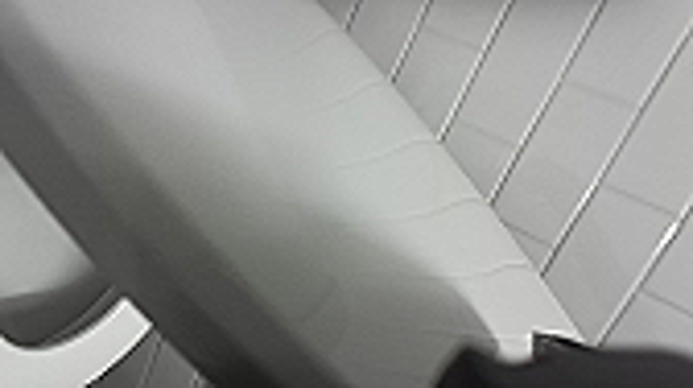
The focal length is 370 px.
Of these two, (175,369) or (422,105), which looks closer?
(422,105)

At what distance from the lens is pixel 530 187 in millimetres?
448

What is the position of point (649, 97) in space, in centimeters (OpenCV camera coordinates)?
(33.4, -11.6, 39.9)

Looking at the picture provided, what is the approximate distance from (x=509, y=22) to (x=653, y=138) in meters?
0.206

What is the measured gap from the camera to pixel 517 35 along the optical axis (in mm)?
443

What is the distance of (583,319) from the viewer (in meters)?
0.422

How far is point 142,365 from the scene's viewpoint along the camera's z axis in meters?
0.605

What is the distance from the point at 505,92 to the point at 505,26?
79 millimetres

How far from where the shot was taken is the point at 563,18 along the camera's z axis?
0.425 metres

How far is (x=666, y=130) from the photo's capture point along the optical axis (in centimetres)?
39.4

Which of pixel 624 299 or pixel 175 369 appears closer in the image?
pixel 624 299

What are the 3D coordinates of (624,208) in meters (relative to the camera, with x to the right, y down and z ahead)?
(0.317, 0.005, 0.412)

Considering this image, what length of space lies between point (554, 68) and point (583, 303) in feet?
0.906

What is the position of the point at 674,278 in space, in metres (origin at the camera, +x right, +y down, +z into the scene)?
(0.359, 0.080, 0.397)

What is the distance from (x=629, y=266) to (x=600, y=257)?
2.9cm

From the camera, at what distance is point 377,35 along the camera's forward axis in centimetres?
49.8

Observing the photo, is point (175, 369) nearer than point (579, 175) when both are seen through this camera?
No

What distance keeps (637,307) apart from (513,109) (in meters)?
0.263

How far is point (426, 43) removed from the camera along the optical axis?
1.566 feet

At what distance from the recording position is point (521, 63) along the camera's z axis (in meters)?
0.444

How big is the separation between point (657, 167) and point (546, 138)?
0.373 feet
